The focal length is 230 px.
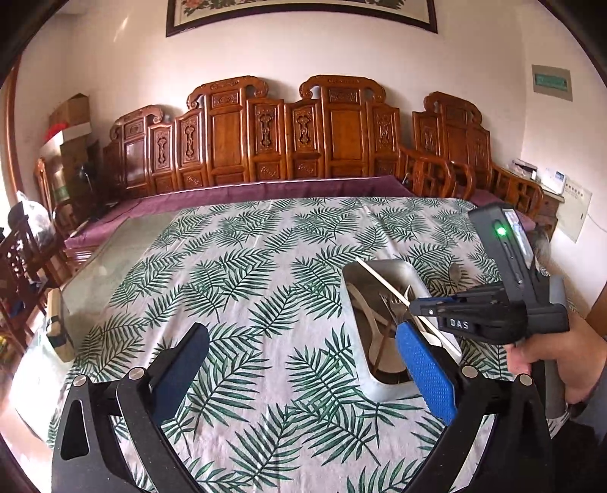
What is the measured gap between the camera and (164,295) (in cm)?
38.3

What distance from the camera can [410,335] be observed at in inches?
4.00

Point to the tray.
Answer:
[379,390]

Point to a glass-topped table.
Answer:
(114, 250)

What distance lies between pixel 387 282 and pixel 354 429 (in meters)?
0.250

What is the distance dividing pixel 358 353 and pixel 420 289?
0.149 metres

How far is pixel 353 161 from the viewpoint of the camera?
1.274 metres

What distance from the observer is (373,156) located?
125.5 cm

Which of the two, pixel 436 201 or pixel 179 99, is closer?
pixel 436 201

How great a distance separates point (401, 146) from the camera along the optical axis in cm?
118.8

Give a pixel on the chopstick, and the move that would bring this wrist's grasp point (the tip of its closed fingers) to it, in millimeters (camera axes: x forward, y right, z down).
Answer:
[379,278], offset (231, 123, -1)

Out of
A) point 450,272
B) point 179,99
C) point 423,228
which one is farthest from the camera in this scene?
point 179,99

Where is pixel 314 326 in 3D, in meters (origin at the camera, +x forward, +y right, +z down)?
(0.329, 0.016, 0.099)

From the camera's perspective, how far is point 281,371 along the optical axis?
270 mm

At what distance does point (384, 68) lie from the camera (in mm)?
1027

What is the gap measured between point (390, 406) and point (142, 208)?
56.97 inches

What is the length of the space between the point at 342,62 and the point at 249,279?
55.13 inches

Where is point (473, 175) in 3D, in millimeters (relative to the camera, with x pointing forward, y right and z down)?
(771, 740, -362)

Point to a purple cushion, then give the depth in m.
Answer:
(265,189), 1.144 m

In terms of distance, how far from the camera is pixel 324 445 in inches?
7.43

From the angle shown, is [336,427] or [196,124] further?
[196,124]

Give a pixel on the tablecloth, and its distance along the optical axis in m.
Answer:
[246,265], 0.453 m
